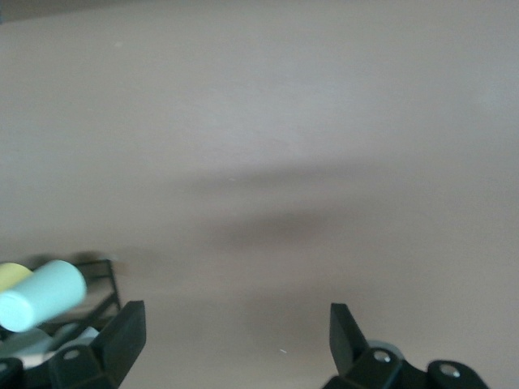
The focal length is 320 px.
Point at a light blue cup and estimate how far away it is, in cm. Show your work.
Location: (54, 288)
Edges: (28, 277), (51, 318)
Span in the image = √((51 − 28)² + (318 − 277)²) = 47 px
Real span ≈ 6.5 cm
Depth = focal length × real span ÷ span in the image = 320 × 6.5 ÷ 47 = 44.3 cm
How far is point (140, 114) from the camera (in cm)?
50.4
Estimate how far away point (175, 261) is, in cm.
54.6
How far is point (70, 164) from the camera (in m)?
0.520
